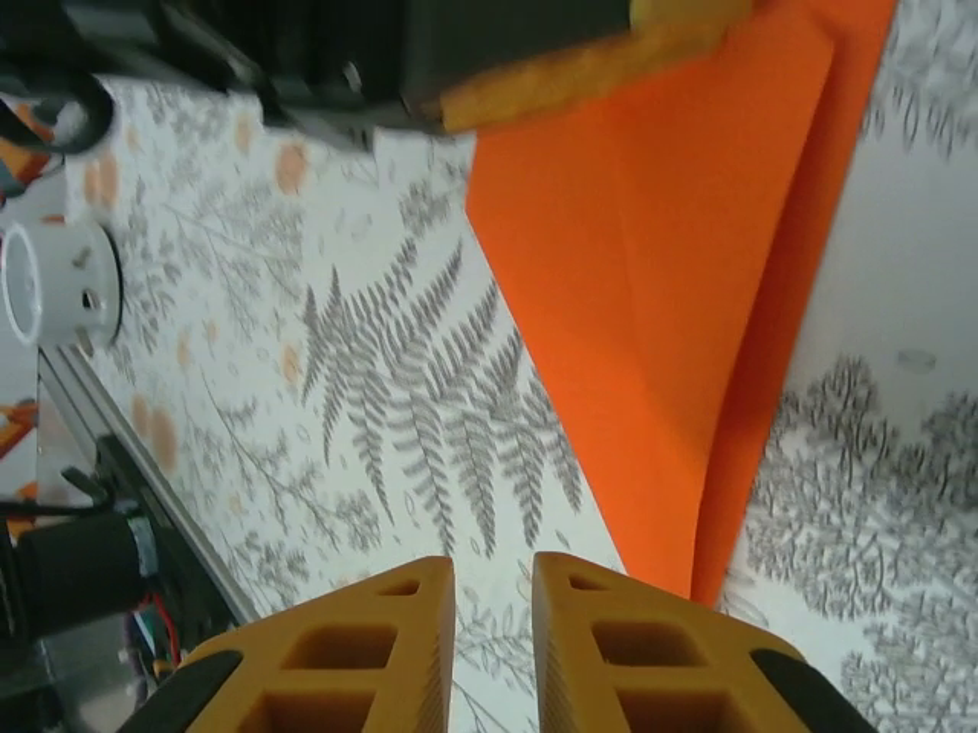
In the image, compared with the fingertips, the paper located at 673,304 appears higher.
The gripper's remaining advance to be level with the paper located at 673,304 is 6 cm.
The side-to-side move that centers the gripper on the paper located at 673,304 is 4 cm right.
